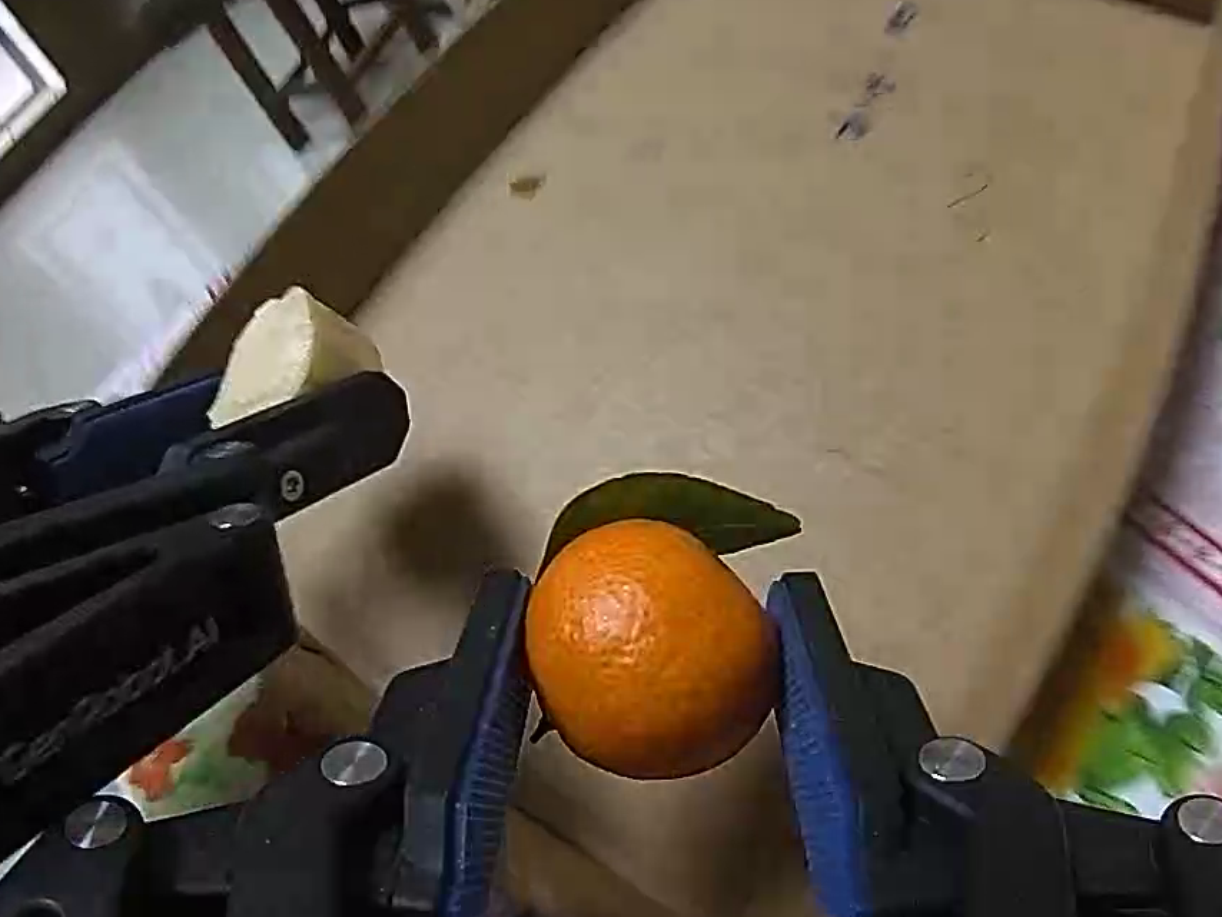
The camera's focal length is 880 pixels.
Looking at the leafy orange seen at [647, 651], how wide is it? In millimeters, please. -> About 30 mm.
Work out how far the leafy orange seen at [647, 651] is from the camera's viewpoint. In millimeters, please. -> About 99 mm.
